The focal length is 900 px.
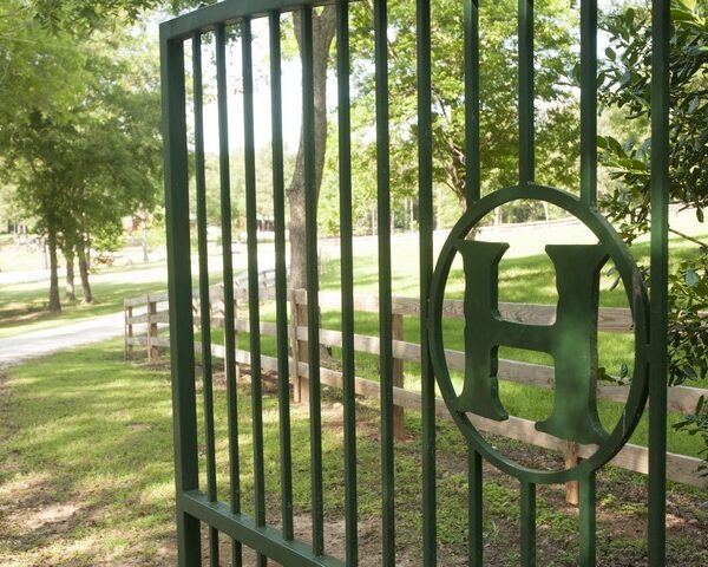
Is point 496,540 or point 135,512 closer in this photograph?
point 496,540

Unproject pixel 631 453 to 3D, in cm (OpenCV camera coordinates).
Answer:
(151, 92, 491)

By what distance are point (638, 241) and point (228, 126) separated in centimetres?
1339

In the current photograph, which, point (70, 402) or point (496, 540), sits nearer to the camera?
point (496, 540)

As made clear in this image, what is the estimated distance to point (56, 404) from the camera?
1106 centimetres

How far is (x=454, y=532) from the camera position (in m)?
5.54

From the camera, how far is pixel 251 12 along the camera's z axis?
1988 millimetres

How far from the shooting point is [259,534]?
204 cm

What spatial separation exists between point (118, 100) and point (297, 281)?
45.5 feet

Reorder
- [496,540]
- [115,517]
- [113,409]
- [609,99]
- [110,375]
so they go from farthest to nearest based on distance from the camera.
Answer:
1. [110,375]
2. [113,409]
3. [115,517]
4. [496,540]
5. [609,99]

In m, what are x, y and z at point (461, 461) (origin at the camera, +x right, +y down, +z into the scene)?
(0.83, 1.37, 7.00)

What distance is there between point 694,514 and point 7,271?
49.6 m

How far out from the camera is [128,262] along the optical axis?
52375mm

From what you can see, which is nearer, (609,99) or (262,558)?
(262,558)

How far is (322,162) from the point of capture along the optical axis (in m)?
11.3

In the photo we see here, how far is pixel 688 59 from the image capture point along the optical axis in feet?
7.84

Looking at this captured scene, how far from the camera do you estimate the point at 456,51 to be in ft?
50.9

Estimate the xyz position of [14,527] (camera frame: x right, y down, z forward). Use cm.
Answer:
(-236, 169, 629)

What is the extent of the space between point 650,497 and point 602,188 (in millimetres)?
4155

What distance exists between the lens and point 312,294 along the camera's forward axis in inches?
73.6

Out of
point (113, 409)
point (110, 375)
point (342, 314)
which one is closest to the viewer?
point (342, 314)

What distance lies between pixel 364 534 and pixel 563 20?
41.5 feet

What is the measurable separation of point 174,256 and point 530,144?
1.23 m
